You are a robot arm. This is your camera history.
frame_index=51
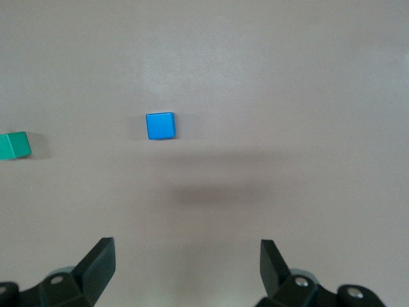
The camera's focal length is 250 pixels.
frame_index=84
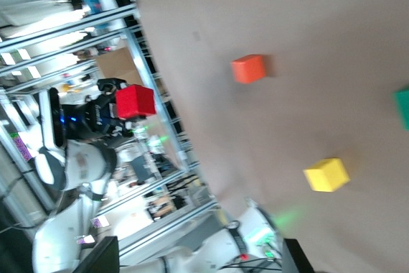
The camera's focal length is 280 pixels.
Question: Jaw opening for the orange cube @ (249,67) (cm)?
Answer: 7.4

